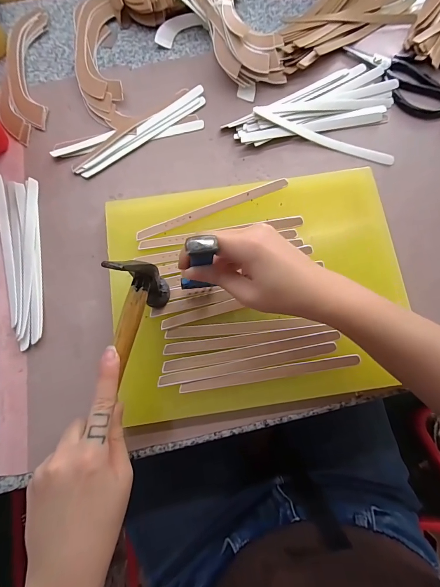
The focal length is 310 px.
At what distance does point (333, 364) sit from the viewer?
35.8cm

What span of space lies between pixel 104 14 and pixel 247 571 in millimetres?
788

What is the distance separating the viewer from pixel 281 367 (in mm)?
359

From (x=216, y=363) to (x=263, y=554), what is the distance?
234mm

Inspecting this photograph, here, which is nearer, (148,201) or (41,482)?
(41,482)

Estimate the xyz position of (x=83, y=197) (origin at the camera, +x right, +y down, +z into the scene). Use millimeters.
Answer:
(-181, -128, 416)

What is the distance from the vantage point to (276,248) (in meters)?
0.266

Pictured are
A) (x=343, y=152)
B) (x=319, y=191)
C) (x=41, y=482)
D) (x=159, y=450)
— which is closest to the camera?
(x=41, y=482)

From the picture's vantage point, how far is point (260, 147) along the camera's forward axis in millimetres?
429

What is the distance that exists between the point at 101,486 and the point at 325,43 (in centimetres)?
59.9

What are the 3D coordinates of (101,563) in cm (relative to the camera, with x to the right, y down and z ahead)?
(-9.0, 20.5, 23.7)

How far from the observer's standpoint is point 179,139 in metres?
0.439

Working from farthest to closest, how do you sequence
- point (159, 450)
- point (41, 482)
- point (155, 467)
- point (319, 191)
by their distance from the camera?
point (155, 467), point (319, 191), point (159, 450), point (41, 482)

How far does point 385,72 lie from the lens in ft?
1.477

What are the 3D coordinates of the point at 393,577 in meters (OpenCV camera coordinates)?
(0.179, 0.293, 0.323)

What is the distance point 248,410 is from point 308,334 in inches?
4.39

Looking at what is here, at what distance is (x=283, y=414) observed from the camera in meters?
0.358

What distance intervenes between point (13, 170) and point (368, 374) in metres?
0.515

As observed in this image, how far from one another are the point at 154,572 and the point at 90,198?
53.9cm

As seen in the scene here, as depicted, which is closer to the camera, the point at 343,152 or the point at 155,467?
the point at 343,152

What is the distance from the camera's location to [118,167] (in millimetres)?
430

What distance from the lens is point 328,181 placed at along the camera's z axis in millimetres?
383

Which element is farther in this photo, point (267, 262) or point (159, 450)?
point (159, 450)
